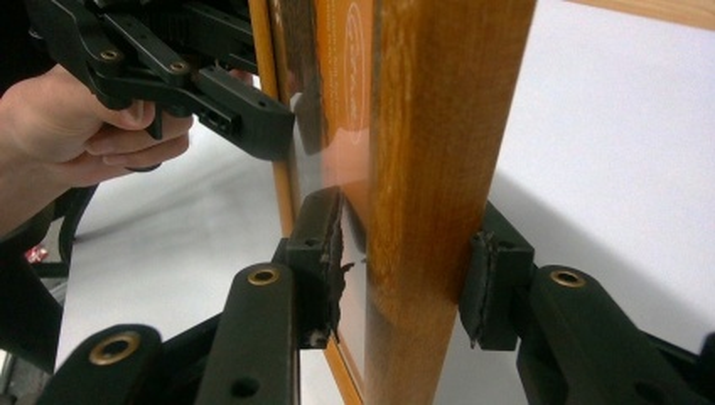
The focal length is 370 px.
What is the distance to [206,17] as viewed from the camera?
17.6 cm

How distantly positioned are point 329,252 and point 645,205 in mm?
193

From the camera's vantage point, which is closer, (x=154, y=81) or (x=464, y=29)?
(x=464, y=29)

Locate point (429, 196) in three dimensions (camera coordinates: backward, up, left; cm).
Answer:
(-6.9, 0.1, -1.4)

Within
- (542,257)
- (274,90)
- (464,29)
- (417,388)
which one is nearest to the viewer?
(464,29)

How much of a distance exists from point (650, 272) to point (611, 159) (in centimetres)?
7.6

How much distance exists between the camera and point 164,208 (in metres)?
0.32

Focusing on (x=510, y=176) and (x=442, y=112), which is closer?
(x=442, y=112)

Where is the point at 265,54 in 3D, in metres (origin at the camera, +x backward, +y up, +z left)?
(-0.158, 0.064, 0.040)

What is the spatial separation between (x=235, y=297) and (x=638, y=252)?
0.19m

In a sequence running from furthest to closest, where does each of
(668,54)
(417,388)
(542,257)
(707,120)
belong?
(668,54), (707,120), (542,257), (417,388)

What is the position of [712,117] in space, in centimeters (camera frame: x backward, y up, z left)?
(-21.4, 5.0, -20.9)

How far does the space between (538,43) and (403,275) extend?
323 millimetres

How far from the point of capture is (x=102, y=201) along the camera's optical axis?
1.161 ft

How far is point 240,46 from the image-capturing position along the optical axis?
7.12 inches

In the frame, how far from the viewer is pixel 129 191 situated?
1.154 feet

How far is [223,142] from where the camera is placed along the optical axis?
0.36 meters

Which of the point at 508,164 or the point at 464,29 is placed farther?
the point at 508,164

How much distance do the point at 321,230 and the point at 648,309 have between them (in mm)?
160

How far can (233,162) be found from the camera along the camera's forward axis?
33.2cm

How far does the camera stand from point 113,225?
321 mm

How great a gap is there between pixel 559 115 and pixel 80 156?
306 millimetres

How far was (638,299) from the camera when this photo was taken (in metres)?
0.16
